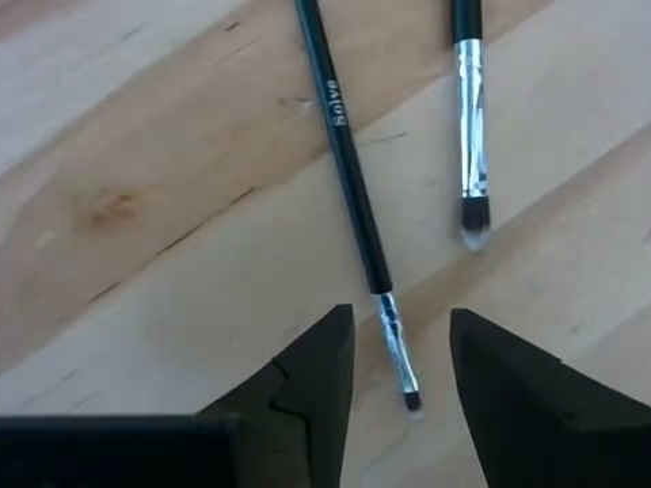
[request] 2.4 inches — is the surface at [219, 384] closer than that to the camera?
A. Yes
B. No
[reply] B. No
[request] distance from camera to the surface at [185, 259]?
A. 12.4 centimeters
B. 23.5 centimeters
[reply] A. 12.4 centimeters
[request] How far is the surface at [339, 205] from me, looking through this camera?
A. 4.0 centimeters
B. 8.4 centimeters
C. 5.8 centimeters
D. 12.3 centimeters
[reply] D. 12.3 centimeters
